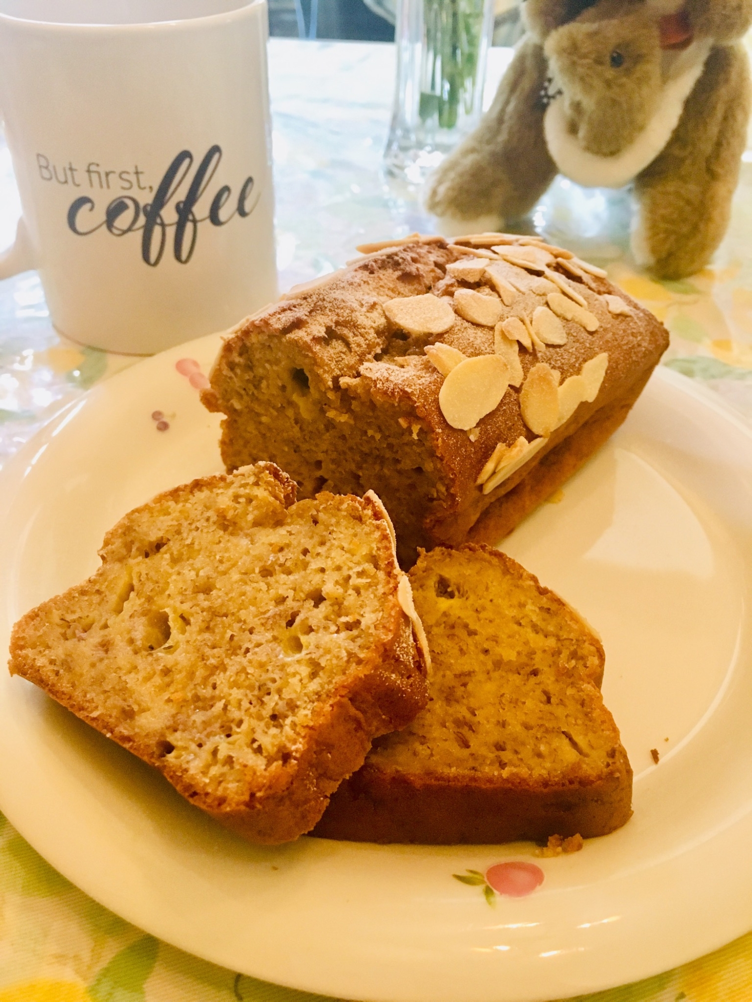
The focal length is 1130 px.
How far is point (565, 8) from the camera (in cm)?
40.3
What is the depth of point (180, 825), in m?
0.25
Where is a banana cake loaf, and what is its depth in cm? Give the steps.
Pixel: (439, 382)
Endpoints: (206, 406), (664, 349)
Size in pixels = √((664 - 206)² + (406 - 349)²) = 462 px
Physical size ≈ 13.0 cm
Depth = focal length × physical size / size in pixels = 1130 × 13.0 / 462 = 31.8 cm
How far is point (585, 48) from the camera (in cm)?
39.2
